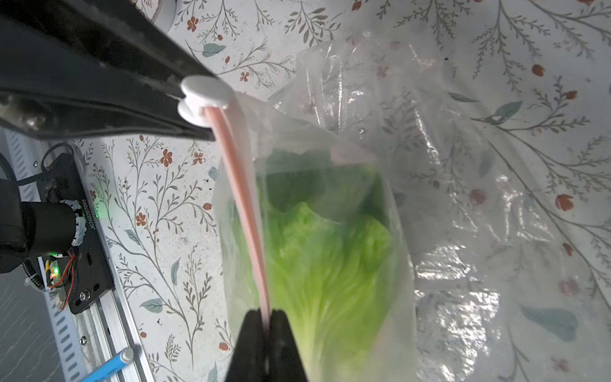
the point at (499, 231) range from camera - 26.3 cm
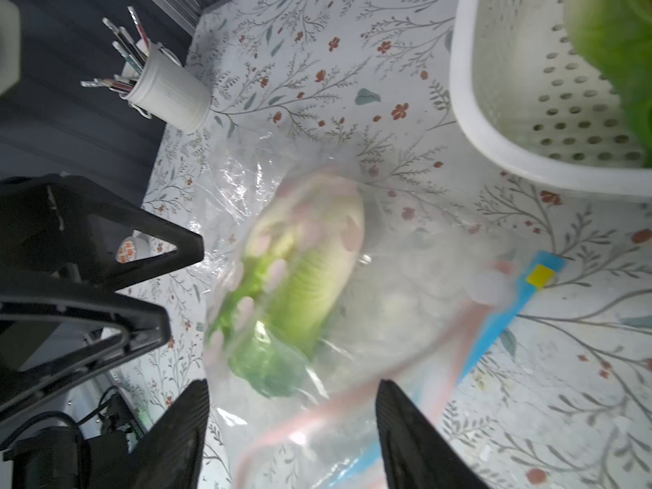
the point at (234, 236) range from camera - 37.5 cm
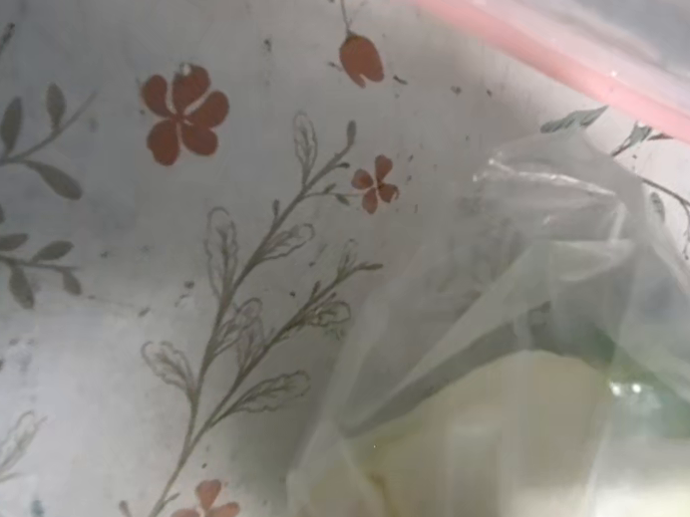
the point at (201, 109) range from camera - 12.8 cm
